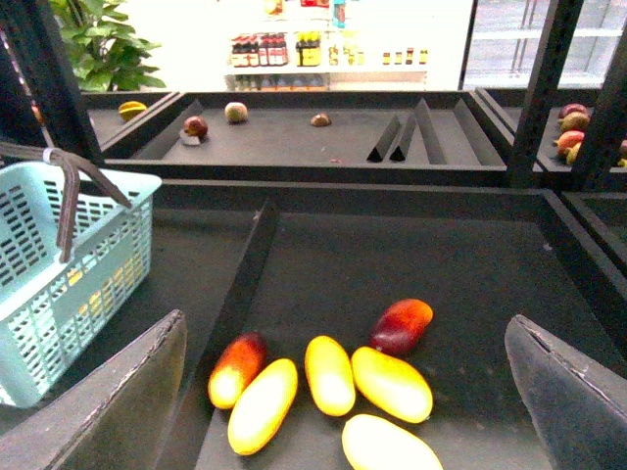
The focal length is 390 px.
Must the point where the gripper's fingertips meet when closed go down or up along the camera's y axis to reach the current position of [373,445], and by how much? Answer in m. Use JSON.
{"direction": "down", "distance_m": 0.207}

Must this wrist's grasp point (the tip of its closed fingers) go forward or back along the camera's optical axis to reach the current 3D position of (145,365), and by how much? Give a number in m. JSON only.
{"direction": "back", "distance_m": 0.022}

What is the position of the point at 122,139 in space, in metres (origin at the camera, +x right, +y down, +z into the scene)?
(-0.627, -0.331, 1.275)

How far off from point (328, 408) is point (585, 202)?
0.726m

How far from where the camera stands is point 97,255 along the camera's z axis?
1.815 ft

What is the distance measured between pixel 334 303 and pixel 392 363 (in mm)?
178

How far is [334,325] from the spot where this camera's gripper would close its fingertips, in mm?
542

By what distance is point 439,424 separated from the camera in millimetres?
487

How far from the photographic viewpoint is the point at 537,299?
0.672 m

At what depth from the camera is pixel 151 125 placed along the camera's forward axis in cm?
142.9

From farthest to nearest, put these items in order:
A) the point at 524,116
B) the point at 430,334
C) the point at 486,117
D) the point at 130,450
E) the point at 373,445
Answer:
the point at 486,117 → the point at 524,116 → the point at 430,334 → the point at 373,445 → the point at 130,450

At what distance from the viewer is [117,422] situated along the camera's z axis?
70 mm

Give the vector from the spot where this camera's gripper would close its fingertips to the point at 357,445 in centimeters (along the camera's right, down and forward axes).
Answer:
(4.1, 20.9, 33.8)

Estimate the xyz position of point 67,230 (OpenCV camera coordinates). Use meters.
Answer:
(-0.298, -0.011, 0.468)

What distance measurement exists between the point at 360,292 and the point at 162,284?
1.191ft

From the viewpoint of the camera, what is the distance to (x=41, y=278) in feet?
1.515

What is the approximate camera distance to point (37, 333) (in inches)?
18.48

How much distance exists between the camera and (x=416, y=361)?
0.564 m

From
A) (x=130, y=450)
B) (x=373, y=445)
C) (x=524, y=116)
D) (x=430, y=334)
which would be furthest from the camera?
(x=524, y=116)

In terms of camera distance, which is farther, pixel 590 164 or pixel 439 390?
pixel 590 164

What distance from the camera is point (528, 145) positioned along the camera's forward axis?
2.736 feet

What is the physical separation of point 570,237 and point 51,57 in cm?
112.9

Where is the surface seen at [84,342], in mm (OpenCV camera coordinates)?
(-339, 152, 573)

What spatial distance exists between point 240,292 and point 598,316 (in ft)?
1.931

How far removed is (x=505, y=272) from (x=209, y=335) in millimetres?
545

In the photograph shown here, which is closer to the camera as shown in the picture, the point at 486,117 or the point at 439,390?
the point at 439,390

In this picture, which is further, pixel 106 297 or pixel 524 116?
pixel 524 116
